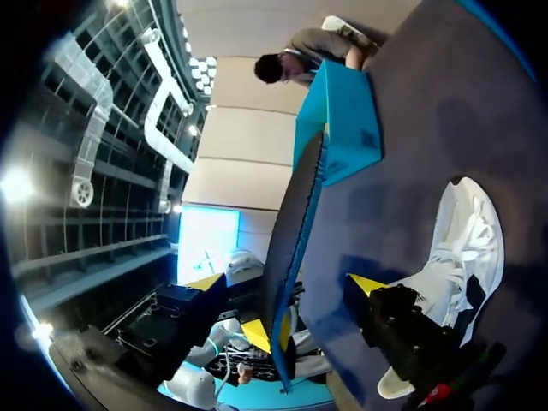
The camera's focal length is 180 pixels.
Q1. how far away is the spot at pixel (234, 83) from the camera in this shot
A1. About 1.900 m.

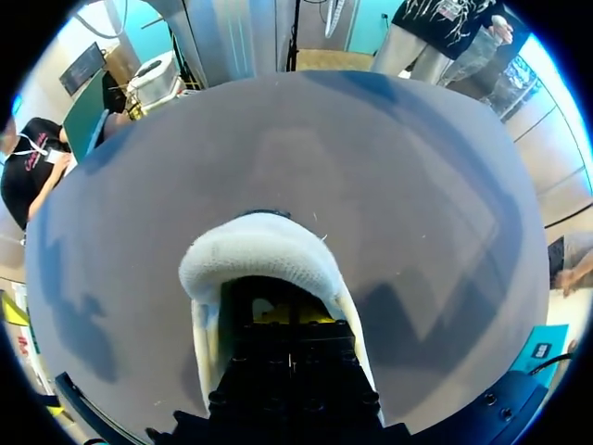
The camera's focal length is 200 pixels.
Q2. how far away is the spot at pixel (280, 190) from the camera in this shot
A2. About 0.179 m.

